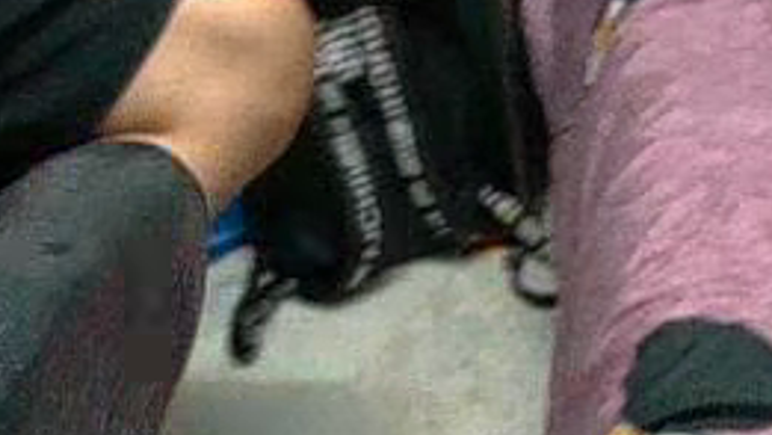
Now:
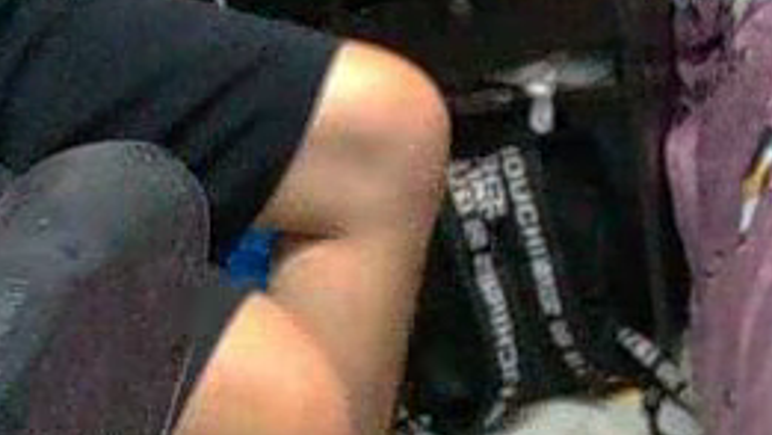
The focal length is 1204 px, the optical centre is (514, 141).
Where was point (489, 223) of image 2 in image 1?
[344, 85]
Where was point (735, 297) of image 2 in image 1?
[581, 148]
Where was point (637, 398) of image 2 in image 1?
[499, 255]
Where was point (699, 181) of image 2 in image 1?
[554, 37]
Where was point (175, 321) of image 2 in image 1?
on the gripper
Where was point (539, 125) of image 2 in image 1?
out of view
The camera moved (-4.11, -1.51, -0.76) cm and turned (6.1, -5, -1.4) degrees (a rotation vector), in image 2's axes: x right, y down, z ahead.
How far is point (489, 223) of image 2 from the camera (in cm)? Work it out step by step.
Match in image 1: (344, 85)
Lens distortion: small
Without the rotation = (344, 85) rotated by (-6.1, 5, 1.4) degrees = (450, 210)
Disparity in x = 450 - 489 = -39 px
Pixels from centre = 450 - 514 = -64 px
Depth = (focal length * move right - pixels from centre * move ahead) / disparity = (1204 * (-4.11) - (-64) * (-0.76)) / (-39) = (-4948.44 - 48.64) / (-39) = -4997.08 / (-39) = 128.1 cm
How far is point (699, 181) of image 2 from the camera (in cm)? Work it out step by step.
Match in image 1: (554, 37)
Lens distortion: small
Without the rotation = (554, 37) rotated by (-6.1, 5, 1.4) degrees = (661, 168)
Disparity in x = 661 - 699 = -38 px
Pixels from centre = 661 - 514 = 147 px
Depth = (focal length * move right - pixels from centre * move ahead) / disparity = (1204 * (-4.11) - 147 * (-0.76)) / (-38) = (-4948.44 - (-111.72)) / (-38) = -4836.72 / (-38) = 127.3 cm
